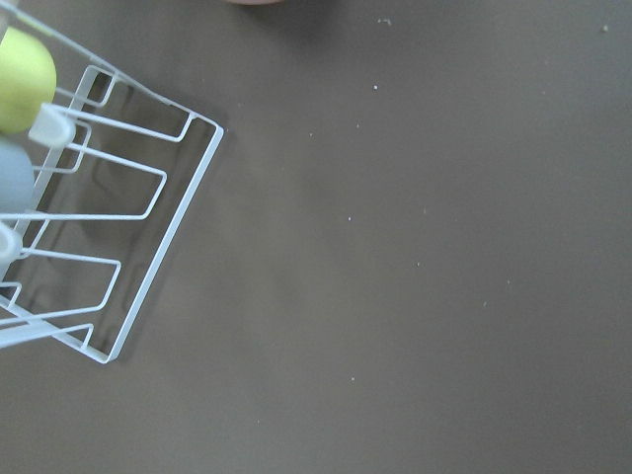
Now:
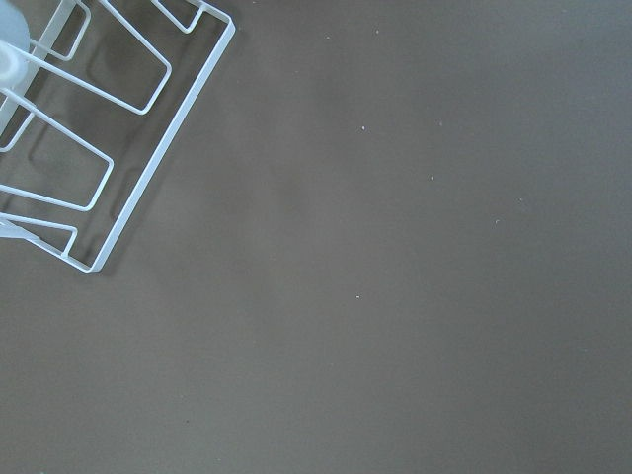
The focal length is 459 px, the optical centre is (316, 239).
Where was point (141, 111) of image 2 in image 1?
[141, 216]
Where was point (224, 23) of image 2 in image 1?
[213, 126]
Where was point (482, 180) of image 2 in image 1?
[467, 265]
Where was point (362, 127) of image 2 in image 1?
[348, 218]
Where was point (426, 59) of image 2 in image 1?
[407, 149]
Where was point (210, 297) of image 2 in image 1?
[215, 384]
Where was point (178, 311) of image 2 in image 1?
[186, 397]
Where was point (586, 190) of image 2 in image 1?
[573, 270]
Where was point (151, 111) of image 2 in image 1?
[151, 215]
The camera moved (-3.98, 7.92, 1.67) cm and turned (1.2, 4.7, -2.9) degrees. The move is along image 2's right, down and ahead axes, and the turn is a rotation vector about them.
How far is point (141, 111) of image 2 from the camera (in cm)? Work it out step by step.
Match in image 1: (141, 216)
Lens distortion: small
Corrected for the turn = (141, 216) rotated by (-1.2, -4.7, 2.9) degrees = (98, 215)
Shift in y = 215 − 111 = 104 px
Pixels from centre = 215 − 239 = -24 px
Depth = (focal length × move down − pixels from centre × move ahead) ÷ shift = (459 × 7.92 − (-24) × 1.67) ÷ 104 = (3635.28 − (-40.08)) ÷ 104 = 3675.36 ÷ 104 = 35.3 cm
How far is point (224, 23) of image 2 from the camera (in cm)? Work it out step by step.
Match in image 1: (213, 126)
Lens distortion: small
Corrected for the turn = (213, 126) rotated by (-1.2, -4.7, 2.9) degrees = (179, 128)
Shift in y = 128 − 23 = 105 px
Pixels from centre = 128 − 239 = -111 px
Depth = (focal length × move down − pixels from centre × move ahead) ÷ shift = (459 × 7.92 − (-111) × 1.67) ÷ 105 = (3635.28 − (-185.37)) ÷ 105 = 3820.65 ÷ 105 = 36.4 cm
